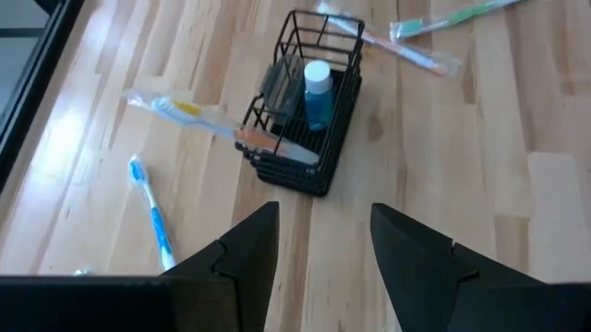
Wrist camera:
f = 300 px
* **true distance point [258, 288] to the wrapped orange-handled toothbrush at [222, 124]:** 174 mm
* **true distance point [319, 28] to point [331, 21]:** 19 mm
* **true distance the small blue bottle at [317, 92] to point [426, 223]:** 170 mm
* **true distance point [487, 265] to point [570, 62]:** 410 mm
